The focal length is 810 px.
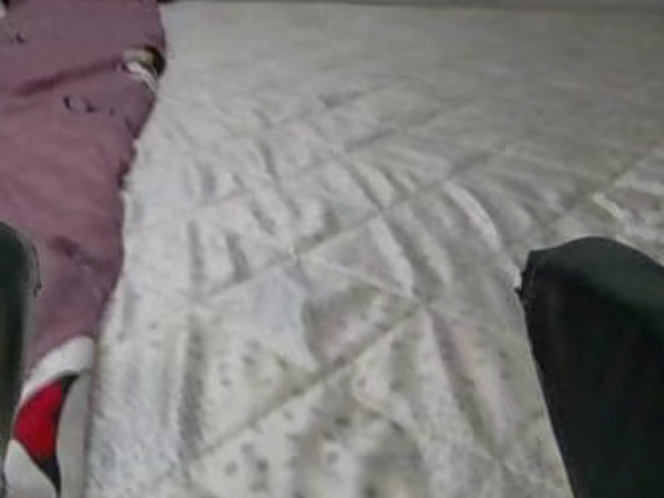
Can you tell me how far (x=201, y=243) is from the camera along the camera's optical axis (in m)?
0.550

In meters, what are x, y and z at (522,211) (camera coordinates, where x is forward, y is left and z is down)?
(0.643, -0.143, -0.029)

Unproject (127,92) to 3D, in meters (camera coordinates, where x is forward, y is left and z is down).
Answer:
(0.776, 0.201, -0.154)

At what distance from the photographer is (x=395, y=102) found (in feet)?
2.892

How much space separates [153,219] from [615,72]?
2.377ft

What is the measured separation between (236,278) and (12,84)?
377mm

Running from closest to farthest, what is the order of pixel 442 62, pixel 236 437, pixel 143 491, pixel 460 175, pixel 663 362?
pixel 663 362 < pixel 143 491 < pixel 236 437 < pixel 460 175 < pixel 442 62

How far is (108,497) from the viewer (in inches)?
13.22

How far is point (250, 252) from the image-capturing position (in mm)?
542

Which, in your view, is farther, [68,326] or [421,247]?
[421,247]

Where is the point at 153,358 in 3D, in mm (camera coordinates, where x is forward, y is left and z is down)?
(425, 95, 58)

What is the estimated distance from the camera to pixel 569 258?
0.099 metres

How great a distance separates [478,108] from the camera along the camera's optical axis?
87.9 centimetres

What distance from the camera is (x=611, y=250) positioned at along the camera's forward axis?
0.322 ft

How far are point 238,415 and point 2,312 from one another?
0.318 metres

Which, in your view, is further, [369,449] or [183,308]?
[183,308]

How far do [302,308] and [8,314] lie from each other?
40.2 centimetres

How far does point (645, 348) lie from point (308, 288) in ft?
1.411

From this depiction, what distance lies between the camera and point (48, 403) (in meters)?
0.332

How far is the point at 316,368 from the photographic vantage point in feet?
1.421

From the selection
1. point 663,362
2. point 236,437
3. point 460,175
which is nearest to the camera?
point 663,362

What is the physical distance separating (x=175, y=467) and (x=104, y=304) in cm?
13.5

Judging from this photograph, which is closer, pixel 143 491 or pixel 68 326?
pixel 143 491
